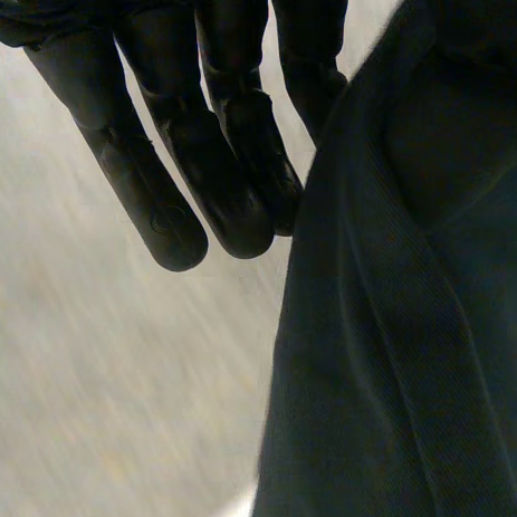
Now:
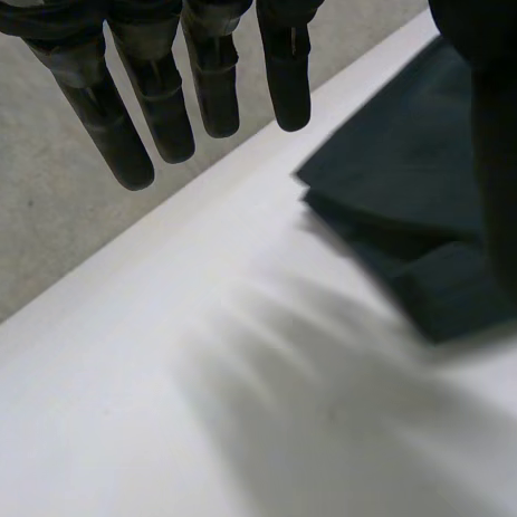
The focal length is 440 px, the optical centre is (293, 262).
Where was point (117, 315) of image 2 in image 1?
out of view
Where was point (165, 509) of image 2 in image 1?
out of view
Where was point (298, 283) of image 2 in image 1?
out of view
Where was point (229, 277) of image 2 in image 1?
out of view
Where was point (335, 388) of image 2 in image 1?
out of view
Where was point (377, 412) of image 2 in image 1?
out of view
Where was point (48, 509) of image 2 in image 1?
out of view
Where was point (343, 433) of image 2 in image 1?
out of view
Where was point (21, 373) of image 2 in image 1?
out of view
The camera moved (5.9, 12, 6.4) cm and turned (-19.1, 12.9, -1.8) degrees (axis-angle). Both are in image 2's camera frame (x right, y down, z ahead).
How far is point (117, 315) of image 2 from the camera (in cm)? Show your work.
Same point in image 1: out of view, so can't triangulate
Depth ~ 44.8 cm
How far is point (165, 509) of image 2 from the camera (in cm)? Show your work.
Same point in image 1: out of view, so can't triangulate
Depth ~ 25.8 cm
